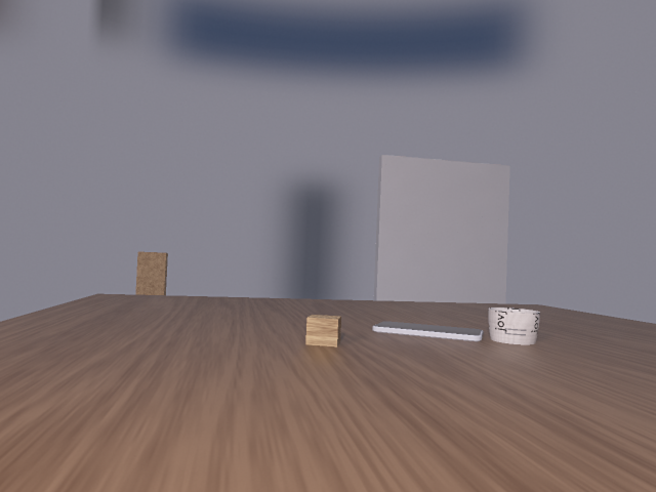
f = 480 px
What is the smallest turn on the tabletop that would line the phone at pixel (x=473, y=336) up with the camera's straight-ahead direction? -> 70°
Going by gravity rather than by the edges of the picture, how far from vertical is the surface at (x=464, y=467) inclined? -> 90°
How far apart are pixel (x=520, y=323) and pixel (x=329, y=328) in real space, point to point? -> 26.0 centimeters
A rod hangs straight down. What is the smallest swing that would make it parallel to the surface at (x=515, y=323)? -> 4°
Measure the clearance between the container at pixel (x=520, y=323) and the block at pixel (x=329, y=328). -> 21.6 centimeters
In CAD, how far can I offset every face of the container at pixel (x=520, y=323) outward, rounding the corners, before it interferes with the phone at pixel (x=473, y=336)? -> 1.0 centimeters
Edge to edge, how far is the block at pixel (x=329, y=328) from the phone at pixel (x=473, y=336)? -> 11.0 centimeters
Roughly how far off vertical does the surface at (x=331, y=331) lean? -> 0°
